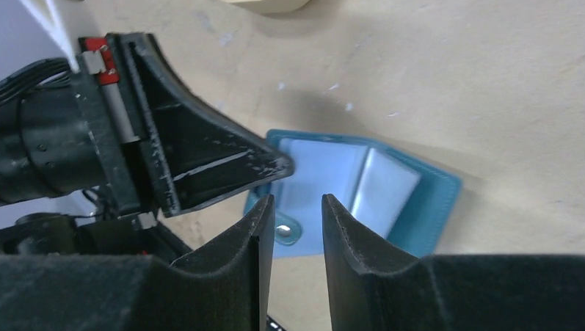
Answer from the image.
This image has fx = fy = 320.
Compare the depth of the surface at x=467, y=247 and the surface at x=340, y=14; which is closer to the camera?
The surface at x=467, y=247.
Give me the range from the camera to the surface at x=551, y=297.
Depth: 3.0 centimeters.
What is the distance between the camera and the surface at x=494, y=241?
It's 20.8 centimeters away.
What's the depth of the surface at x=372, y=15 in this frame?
Maybe 23.9 centimeters.
